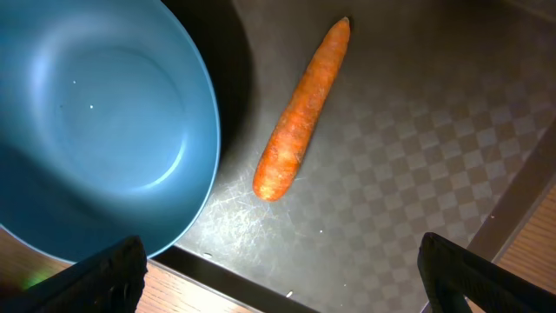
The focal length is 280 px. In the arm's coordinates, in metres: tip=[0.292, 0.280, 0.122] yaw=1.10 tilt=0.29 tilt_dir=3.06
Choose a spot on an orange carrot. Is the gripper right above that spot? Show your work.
Orange carrot: at (287, 147)
Going straight down, the gripper lands at: (292, 180)
Gap right in the image ≈ -0.004 m
Gap up in the image ≈ 0.024 m
Image right, in the arm's axes = (cos(yaw), sin(yaw)) = (cos(1.10), sin(1.10)) = (0.454, 0.891)
Image up, in the arm's axes = (-sin(yaw), cos(yaw)) = (-0.891, 0.454)
Move = gap right * image right + gap up * image up = -0.004 * (0.454, 0.891) + 0.024 * (-0.891, 0.454) = (-0.023, 0.007) m
Goal = tip + move = (0.292, 0.280) + (-0.023, 0.007) = (0.269, 0.287) m
Length of the move = sqrt((-0.023)^2 + 0.007^2) = 0.024 m
Lined up (within 0.02 m)? 0.024 >= 0.02, so no
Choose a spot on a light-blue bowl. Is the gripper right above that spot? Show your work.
Light-blue bowl: at (110, 126)
Going straight down, the gripper lands at: (292, 180)
Gap right in the image ≈ -0.151 m
Gap up in the image ≈ 0.035 m
Image right, in the arm's axes = (cos(yaw), sin(yaw)) = (cos(1.10), sin(1.10)) = (0.454, 0.891)
Image up, in the arm's axes = (-sin(yaw), cos(yaw)) = (-0.891, 0.454)
Move = gap right * image right + gap up * image up = -0.151 * (0.454, 0.891) + 0.035 * (-0.891, 0.454) = (-0.100, -0.119) m
Goal = tip + move = (0.292, 0.280) + (-0.100, -0.119) = (0.192, 0.161) m
Length of the move = sqrt((-0.100)^2 + (-0.119)^2) = 0.155 m
Lined up (within 0.02 m)? 0.155 >= 0.02, so no
